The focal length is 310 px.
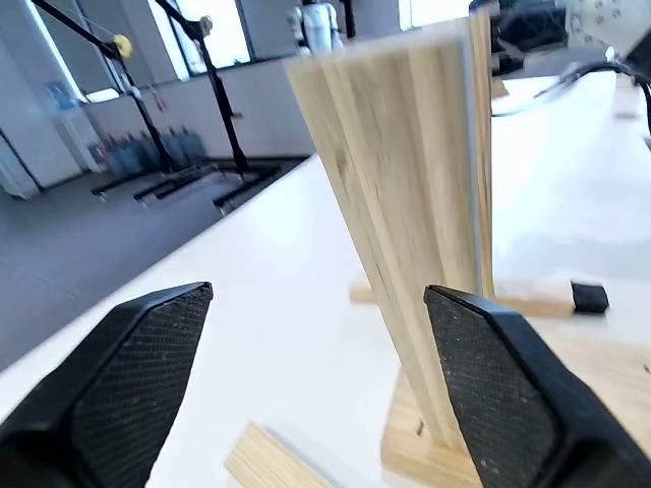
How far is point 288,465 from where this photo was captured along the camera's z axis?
8.21 inches

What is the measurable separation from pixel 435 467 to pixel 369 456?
0.049 metres

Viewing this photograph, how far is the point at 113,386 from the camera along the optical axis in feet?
0.183

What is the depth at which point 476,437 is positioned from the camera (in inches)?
2.79

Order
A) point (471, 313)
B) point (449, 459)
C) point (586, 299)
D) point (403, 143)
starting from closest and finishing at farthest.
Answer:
1. point (471, 313)
2. point (403, 143)
3. point (449, 459)
4. point (586, 299)

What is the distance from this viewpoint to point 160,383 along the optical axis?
0.232 ft

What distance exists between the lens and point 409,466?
0.666ft

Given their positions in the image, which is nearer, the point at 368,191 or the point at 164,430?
the point at 164,430

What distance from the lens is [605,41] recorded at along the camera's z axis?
11.12 inches

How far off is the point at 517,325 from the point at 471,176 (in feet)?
0.187

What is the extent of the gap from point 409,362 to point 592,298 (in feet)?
0.762

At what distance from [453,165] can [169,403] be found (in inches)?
4.19

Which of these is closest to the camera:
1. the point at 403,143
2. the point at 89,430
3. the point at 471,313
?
the point at 89,430

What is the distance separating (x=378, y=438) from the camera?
0.762 feet

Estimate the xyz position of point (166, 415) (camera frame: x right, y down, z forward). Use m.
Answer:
(-0.038, 0.036, 0.074)

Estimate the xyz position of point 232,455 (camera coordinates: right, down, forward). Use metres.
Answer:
(-0.067, 0.136, 0.222)

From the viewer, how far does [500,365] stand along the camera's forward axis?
0.201ft

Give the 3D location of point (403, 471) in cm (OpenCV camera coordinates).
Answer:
(5.2, 13.7, 20.7)

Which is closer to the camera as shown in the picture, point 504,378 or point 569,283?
point 504,378

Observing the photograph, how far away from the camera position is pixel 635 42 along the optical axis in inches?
10.77

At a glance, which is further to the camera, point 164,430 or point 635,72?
point 635,72

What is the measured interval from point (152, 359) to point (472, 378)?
2.84 inches

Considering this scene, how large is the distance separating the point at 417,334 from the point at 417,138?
8.2 cm
